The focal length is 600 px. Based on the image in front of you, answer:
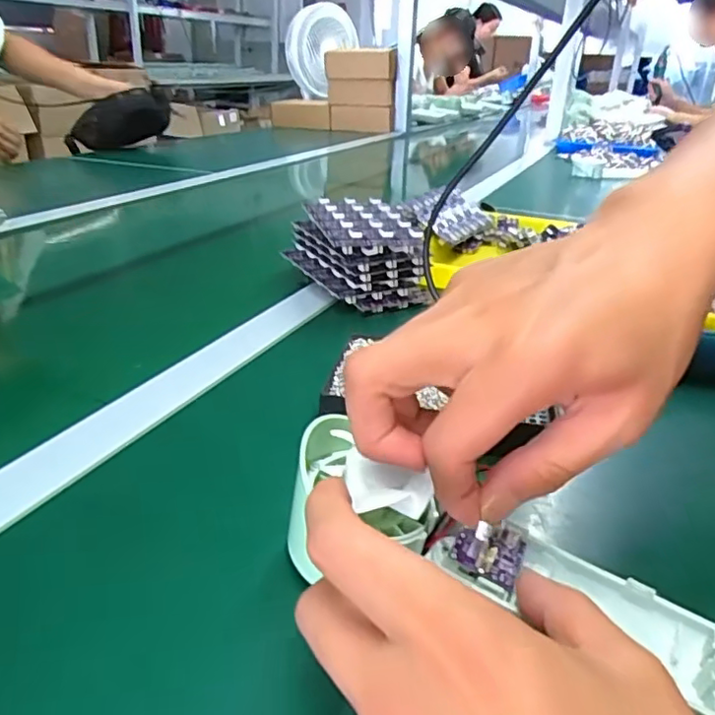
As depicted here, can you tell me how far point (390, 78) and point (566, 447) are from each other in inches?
63.78

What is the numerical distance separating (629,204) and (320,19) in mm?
2172

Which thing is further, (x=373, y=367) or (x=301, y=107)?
(x=301, y=107)

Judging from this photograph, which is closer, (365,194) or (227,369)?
(227,369)

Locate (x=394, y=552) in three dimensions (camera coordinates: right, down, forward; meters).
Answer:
(0.010, 0.053, 0.163)

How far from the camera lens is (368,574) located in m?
0.160

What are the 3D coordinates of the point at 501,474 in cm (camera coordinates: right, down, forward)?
(5.3, 4.3, 22.2)

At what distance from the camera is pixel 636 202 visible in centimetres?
24.1

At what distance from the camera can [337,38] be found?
2232mm

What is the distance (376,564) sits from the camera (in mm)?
160

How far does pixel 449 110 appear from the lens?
214.9cm

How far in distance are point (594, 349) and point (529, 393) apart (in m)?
0.026

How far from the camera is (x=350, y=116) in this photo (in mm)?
1706

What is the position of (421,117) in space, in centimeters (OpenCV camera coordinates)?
(20.3, -76.5, 191.8)

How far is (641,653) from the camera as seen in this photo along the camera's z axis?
166 mm

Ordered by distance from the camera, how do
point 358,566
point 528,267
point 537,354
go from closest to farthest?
point 358,566 < point 537,354 < point 528,267

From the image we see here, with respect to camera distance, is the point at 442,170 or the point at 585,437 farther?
the point at 442,170

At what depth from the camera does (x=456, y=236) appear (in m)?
0.644

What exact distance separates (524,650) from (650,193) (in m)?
0.185

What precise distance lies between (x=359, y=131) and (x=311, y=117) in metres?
0.213

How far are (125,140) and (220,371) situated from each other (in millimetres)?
1113

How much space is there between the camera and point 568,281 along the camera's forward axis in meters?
0.215

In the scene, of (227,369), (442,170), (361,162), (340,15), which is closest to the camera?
(227,369)
